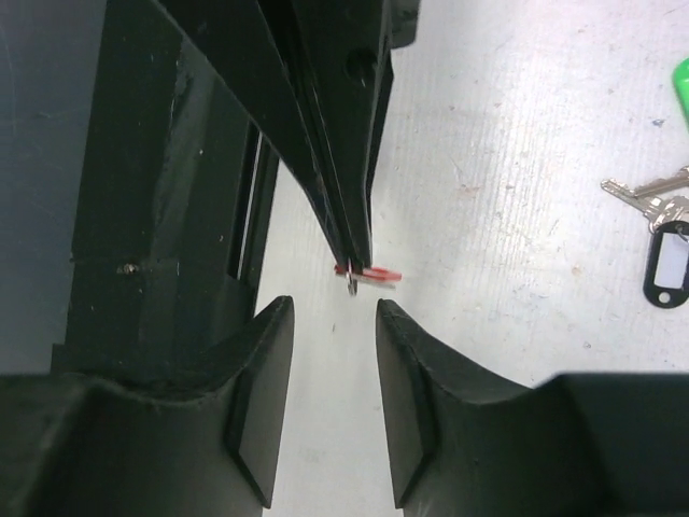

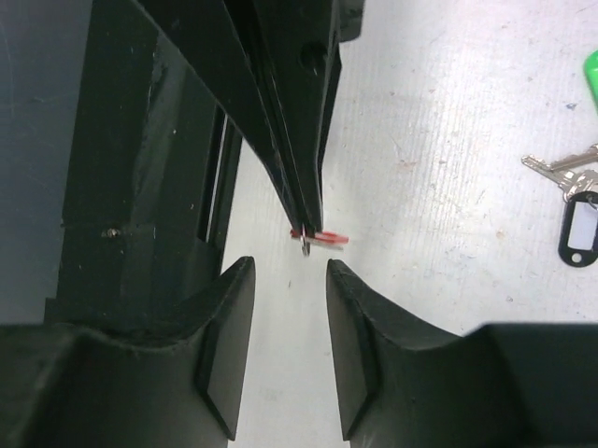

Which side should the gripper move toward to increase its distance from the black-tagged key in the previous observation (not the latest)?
left
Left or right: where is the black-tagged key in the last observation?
right
